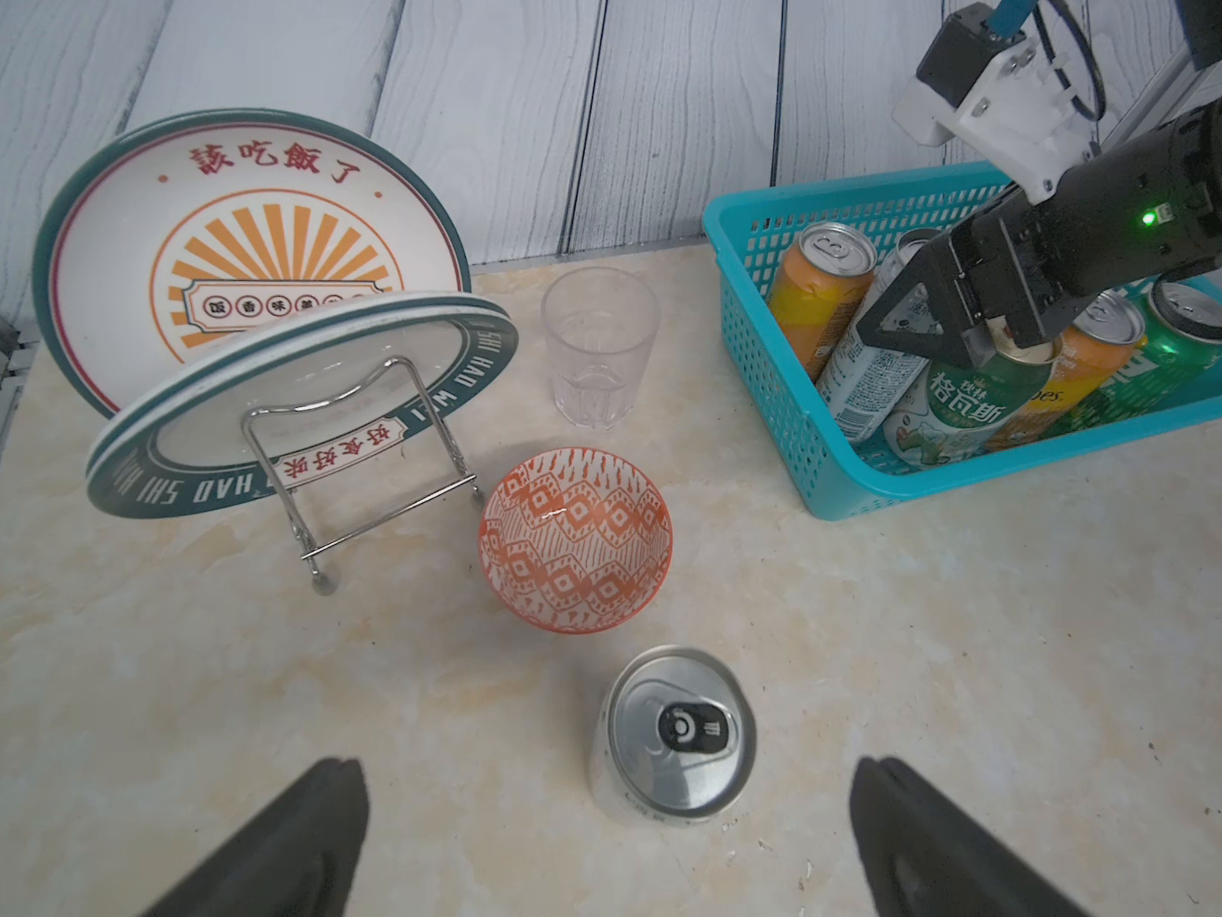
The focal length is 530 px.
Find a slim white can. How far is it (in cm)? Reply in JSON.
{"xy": [672, 733], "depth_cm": 18.2}
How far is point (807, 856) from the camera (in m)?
0.285
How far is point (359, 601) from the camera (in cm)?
33.9
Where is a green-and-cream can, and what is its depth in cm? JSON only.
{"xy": [963, 415], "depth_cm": 35.4}
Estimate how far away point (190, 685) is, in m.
0.309
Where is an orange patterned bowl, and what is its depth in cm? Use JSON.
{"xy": [576, 541], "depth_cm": 35.8}
